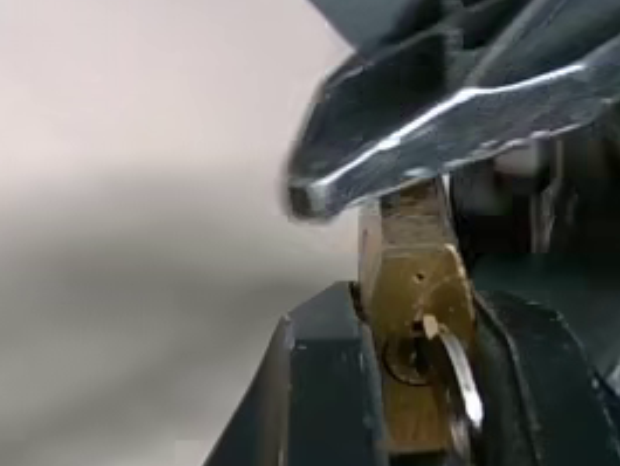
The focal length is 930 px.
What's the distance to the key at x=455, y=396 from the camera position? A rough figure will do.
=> That's 8 centimeters.
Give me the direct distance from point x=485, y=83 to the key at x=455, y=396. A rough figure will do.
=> My estimate is 3 centimeters.
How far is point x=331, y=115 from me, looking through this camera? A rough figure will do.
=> Point x=331, y=115 sits about 9 centimeters away.
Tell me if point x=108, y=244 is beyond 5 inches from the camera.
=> Yep.
